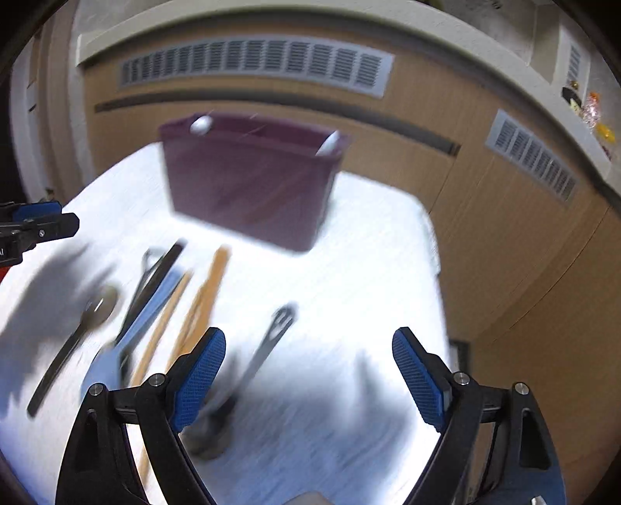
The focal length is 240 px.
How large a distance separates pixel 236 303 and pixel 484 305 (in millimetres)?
663

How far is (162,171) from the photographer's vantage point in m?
0.313

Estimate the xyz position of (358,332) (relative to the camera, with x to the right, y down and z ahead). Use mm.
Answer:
(41, 56, 188)

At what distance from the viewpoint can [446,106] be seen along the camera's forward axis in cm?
27.0

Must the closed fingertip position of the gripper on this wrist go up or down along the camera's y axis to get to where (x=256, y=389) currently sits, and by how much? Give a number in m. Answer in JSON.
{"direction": "down", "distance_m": 0.049}

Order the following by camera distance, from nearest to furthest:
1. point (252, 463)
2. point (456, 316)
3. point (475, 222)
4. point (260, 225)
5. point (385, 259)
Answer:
point (252, 463) → point (260, 225) → point (385, 259) → point (475, 222) → point (456, 316)

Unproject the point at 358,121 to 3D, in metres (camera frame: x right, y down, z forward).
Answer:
(0.081, -0.231, 0.334)

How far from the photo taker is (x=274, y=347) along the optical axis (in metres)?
0.168

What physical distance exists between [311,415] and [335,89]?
40.9 centimetres

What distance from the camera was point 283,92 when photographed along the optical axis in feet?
1.050

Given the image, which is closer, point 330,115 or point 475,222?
point 330,115

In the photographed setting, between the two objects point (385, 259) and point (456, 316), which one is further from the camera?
point (456, 316)

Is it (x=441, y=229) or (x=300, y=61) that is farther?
(x=441, y=229)

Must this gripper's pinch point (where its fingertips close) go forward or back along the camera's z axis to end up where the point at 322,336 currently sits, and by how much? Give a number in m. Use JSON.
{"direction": "forward", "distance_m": 0.051}

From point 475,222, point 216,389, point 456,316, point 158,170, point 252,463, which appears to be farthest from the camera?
point 456,316

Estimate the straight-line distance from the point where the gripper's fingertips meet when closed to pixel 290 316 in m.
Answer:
0.061

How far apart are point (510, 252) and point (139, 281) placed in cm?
66.3

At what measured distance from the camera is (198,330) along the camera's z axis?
16.0 centimetres

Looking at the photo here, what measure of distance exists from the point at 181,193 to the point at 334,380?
23.3 centimetres

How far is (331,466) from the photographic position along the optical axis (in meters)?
0.113

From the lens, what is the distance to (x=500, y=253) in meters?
0.417

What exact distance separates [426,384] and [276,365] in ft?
0.368

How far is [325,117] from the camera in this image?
340 millimetres

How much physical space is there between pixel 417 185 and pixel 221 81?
15.78 inches

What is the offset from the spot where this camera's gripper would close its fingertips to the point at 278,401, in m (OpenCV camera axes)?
(-0.021, 0.056, 0.011)

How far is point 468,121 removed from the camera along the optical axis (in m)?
0.273

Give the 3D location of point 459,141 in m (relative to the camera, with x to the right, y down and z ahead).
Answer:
(0.252, -0.203, 0.303)
